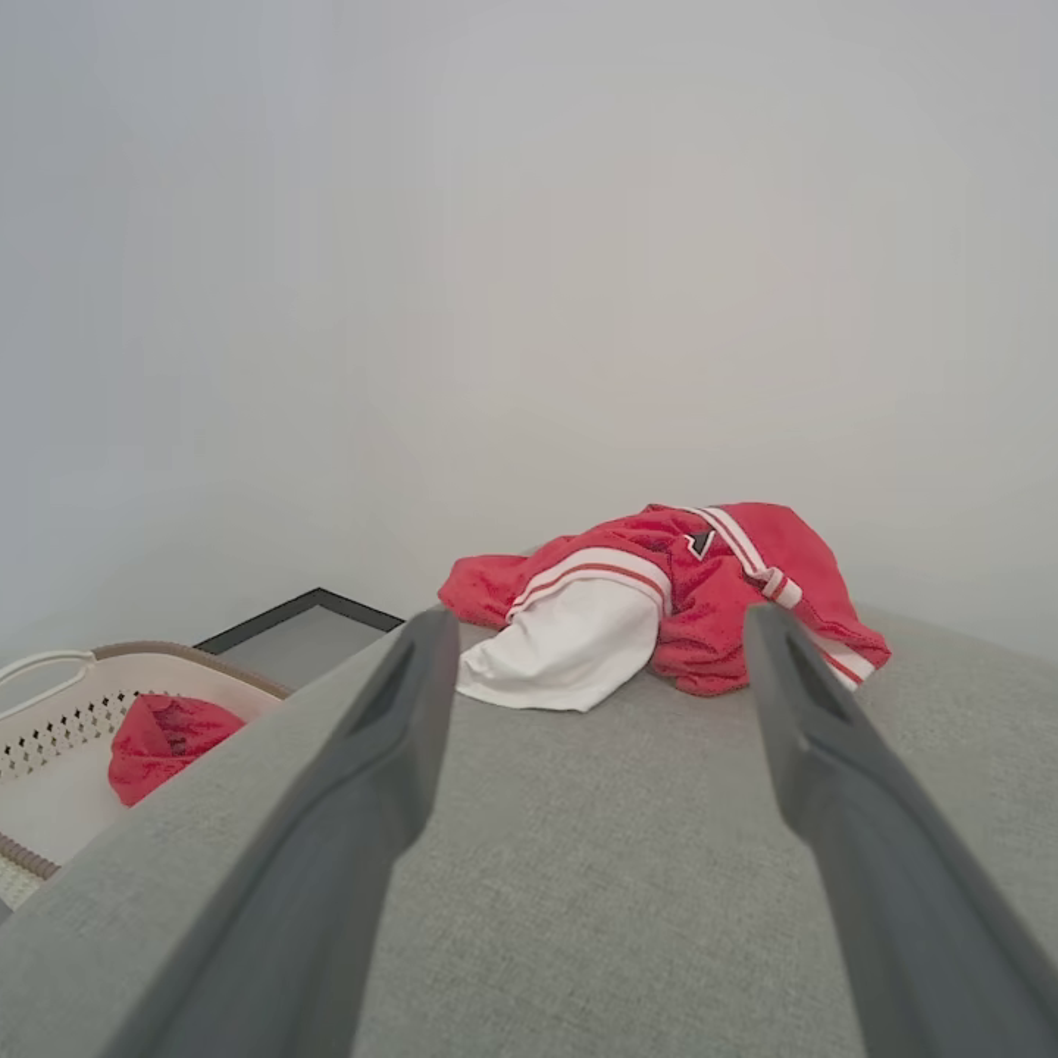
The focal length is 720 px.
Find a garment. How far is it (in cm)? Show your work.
Position in the image: (631, 592)
Edge pixels: (654, 504), (669, 677)
Size in pixels = √((669 − 654)² + (677 − 504)²) = 174 px
True size ≈ 9.3 cm
Depth = focal length × true size ÷ size in pixels = 720 × 9.3 ÷ 174 = 38.5 cm
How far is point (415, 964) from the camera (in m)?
0.24
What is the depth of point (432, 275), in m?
0.83
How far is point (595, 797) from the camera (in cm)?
29.9
